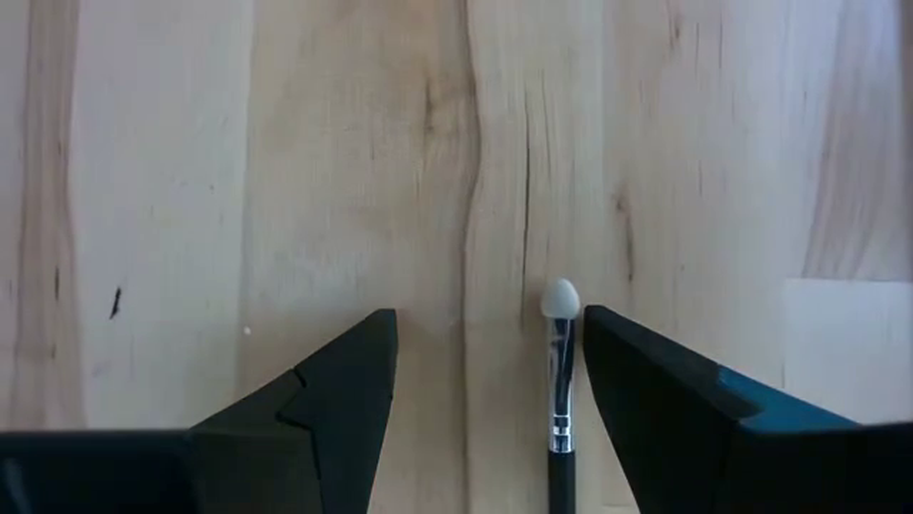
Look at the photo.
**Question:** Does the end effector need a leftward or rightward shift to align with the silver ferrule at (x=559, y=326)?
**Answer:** Pretty sure it's right.

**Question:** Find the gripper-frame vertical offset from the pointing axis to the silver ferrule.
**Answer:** Target offset 0.1 centimeters up.

